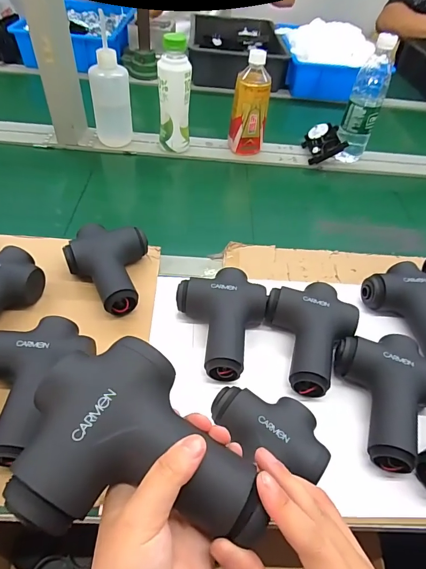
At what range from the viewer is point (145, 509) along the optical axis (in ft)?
0.572

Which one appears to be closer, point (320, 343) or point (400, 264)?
point (320, 343)

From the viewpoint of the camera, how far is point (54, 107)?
66.8 cm

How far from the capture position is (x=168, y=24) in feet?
3.452

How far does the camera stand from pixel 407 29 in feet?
3.825

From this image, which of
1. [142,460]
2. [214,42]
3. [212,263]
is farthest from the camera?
[214,42]

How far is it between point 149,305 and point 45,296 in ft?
0.440

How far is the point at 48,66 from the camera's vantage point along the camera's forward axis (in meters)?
0.621

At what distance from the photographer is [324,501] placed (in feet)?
0.702

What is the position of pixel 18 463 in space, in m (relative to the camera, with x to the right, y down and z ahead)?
(-0.104, 0.096, 0.194)

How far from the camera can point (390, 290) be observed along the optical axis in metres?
0.463

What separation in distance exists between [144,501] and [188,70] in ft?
2.186

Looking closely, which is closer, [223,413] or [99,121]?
[223,413]

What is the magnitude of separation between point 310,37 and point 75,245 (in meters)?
0.968

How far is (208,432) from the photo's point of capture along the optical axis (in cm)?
22.4

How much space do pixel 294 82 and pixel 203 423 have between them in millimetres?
1034

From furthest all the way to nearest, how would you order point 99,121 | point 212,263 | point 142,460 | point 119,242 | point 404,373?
1. point 99,121
2. point 212,263
3. point 119,242
4. point 404,373
5. point 142,460

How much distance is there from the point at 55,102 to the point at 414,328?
0.699m

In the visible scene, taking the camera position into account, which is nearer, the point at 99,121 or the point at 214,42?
the point at 99,121

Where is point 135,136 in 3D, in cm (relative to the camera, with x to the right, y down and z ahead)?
(-16.2, -30.9, 75.7)

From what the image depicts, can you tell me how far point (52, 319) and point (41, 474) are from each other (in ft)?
0.763

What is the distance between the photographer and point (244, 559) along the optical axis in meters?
0.190

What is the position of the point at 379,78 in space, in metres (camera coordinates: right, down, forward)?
(0.311, -0.384, 0.674)
